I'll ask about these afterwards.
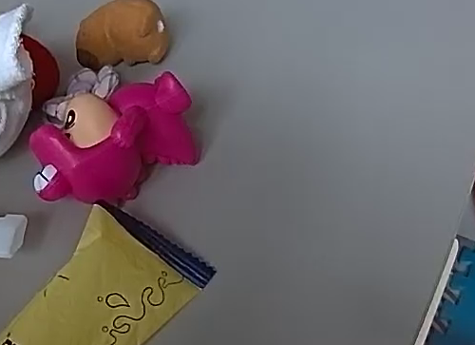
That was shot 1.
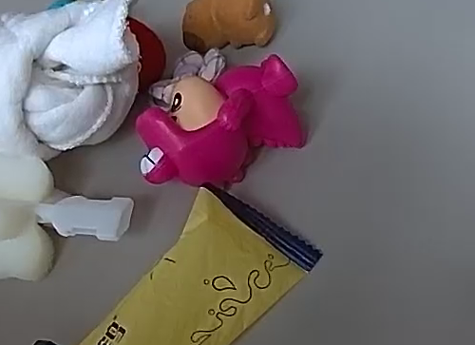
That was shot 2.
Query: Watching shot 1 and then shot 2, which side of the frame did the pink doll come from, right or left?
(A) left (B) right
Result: (A)
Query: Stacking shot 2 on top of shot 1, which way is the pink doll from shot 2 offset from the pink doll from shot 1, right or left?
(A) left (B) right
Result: (B)
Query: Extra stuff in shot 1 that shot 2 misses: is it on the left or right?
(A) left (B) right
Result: (B)
